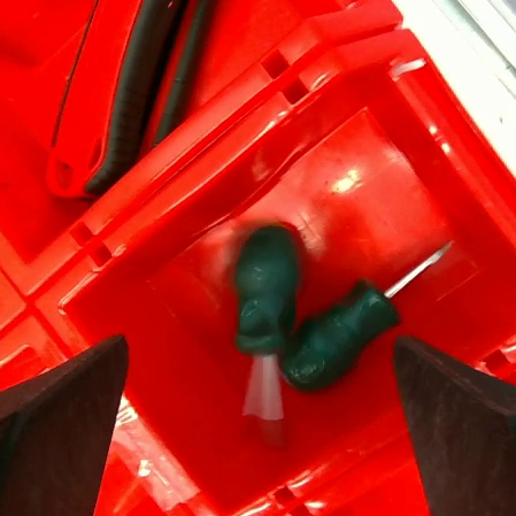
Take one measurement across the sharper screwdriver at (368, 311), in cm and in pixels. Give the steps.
Physical size ≈ 2.3 cm
Edges: (349, 291), (385, 329)
Size in the image = √((385 − 349)² + (329 − 291)²) = 52 px
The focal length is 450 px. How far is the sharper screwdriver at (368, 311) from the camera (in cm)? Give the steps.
Depth = focal length × physical size / size in the image = 450 × 2.3 / 52 = 19.9 cm
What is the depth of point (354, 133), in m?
0.217
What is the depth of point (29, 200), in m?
0.197
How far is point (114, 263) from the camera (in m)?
0.167
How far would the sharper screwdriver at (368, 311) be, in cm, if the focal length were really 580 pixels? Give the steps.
Depth = focal length × physical size / size in the image = 580 × 2.3 / 52 = 25.7 cm
